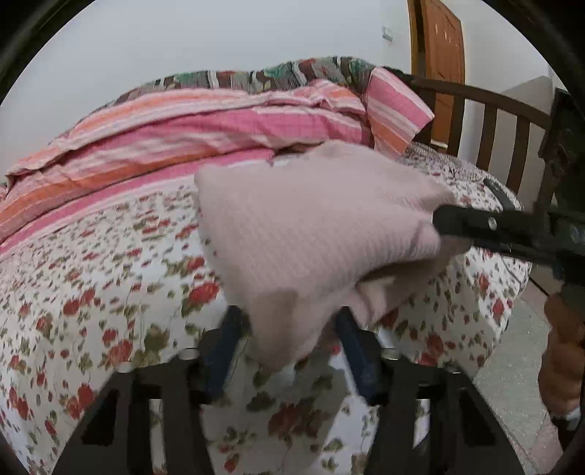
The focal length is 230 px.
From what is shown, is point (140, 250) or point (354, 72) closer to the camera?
point (140, 250)

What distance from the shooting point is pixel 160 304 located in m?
0.14

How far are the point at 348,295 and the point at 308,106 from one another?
0.55 m

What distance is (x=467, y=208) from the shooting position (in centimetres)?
9.9

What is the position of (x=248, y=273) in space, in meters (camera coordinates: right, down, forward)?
(-0.020, 0.009, 0.111)

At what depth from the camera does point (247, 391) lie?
0.11 meters

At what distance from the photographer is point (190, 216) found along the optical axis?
0.27 m

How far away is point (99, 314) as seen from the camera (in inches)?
4.93

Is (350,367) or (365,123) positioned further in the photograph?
(365,123)

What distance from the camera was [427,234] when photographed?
0.11m

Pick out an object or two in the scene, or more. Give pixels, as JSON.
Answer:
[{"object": "dark wooden headboard", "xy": [486, 121]}, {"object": "pale pink knit garment", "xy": [314, 234]}, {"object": "brown door", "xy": [442, 55]}, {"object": "floral bedsheet", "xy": [91, 292]}]

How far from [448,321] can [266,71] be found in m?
0.77

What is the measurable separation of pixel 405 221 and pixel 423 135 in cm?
73.7

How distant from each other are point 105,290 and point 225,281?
11.3cm

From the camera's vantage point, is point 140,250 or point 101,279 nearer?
point 101,279

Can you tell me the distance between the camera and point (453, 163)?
1.606ft

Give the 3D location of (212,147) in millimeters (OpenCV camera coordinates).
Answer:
(-174, -242, 451)

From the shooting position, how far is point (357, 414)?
0.379 feet
